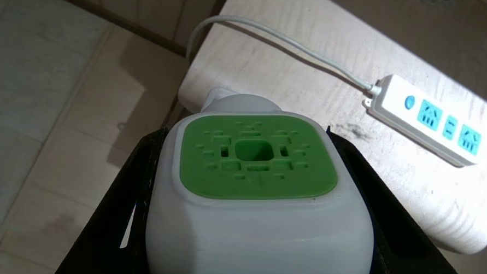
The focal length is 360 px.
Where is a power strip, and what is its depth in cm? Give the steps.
Pixel: (407, 110)
Edge pixels: (415, 141), (439, 102)
Apparent size = √((439 - 415)² + (141 - 102)²) = 46 px
Physical size ≈ 5.6 cm
Depth = focal length × physical size / apparent size = 360 × 5.6 / 46 = 43.8 cm
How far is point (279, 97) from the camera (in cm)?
43.1
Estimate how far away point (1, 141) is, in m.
1.046
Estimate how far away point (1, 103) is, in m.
1.057
